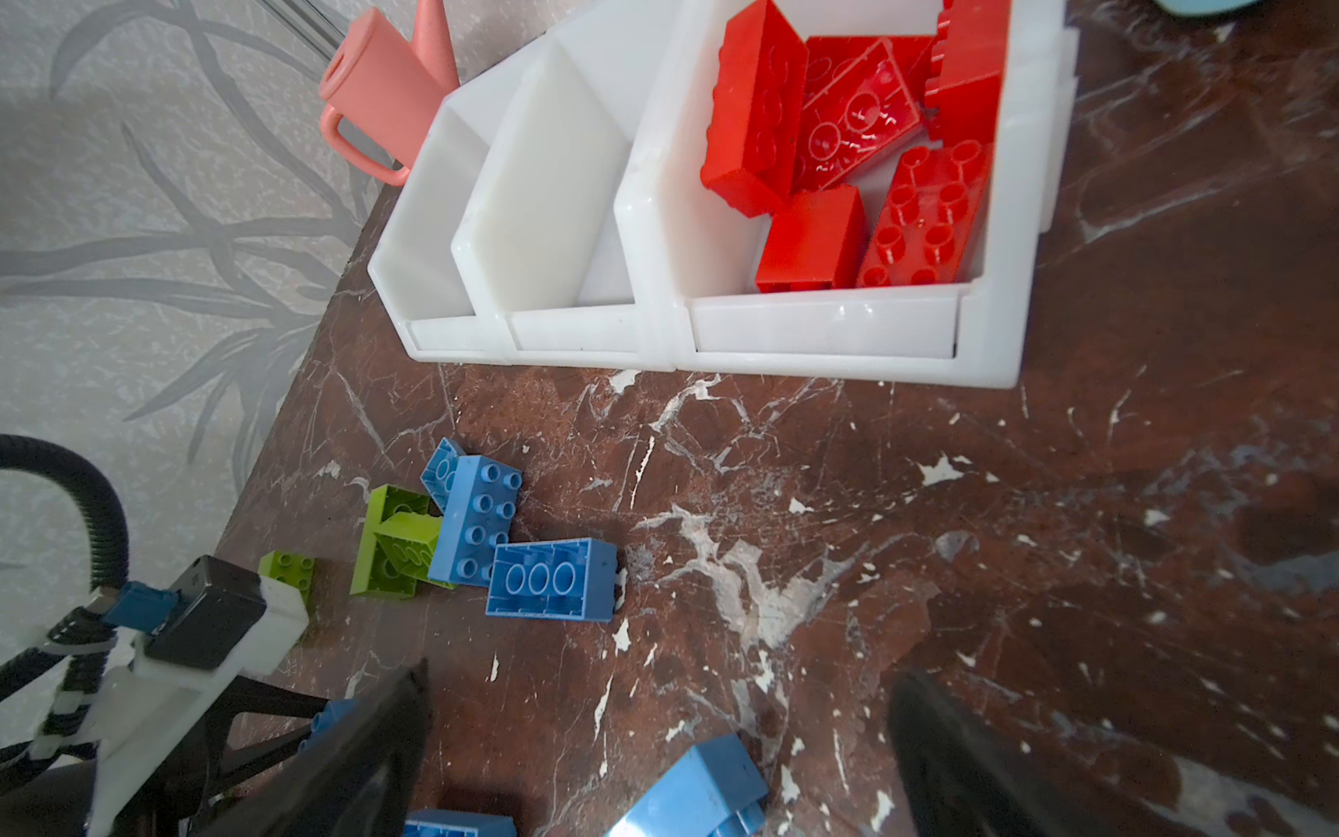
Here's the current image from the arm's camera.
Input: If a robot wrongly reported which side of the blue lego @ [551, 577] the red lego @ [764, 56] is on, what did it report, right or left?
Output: left
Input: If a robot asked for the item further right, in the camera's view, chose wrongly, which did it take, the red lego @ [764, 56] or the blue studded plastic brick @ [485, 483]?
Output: the blue studded plastic brick
